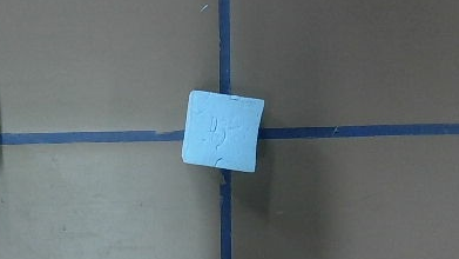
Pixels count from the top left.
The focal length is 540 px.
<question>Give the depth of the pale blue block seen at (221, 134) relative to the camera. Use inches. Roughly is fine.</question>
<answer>17 inches or so.</answer>
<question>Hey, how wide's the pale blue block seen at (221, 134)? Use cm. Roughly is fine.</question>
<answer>Looks like 6 centimeters.</answer>
